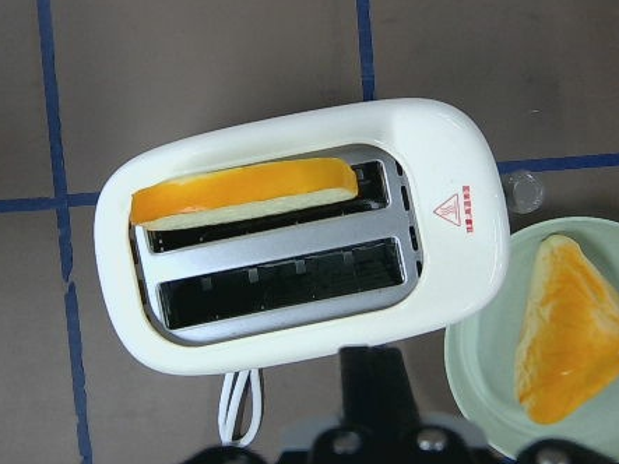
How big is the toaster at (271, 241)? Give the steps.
Physical size ≈ 21.7 cm
Opposite edges: (100, 276), (503, 195)
Apparent size = √((503 - 100)² + (276 - 195)²) = 411 px
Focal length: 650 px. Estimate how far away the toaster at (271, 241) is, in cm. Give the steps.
Depth = focal length · physical size / apparent size = 650 · 21.7 / 411 = 34.3 cm
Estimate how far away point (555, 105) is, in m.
0.504
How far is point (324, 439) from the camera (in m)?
0.114
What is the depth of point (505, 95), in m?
0.503
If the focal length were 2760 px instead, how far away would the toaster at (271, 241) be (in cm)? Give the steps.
Depth = focal length · physical size / apparent size = 2760 · 21.7 / 411 = 145.7 cm
